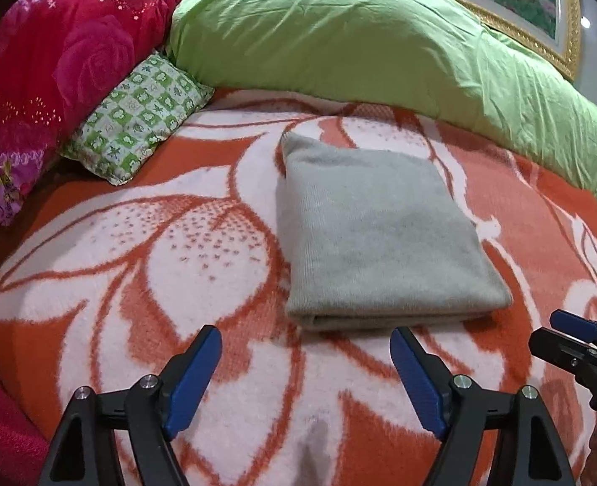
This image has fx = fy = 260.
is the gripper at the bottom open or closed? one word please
open
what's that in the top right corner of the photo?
it's part of a picture in a gold-coloured frame.
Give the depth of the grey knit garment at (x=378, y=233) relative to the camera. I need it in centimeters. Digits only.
25.6
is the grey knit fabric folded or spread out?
it's folded into a neat, roughly square shape.
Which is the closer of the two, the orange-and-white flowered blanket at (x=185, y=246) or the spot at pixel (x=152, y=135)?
orange-and-white flowered blanket at (x=185, y=246)
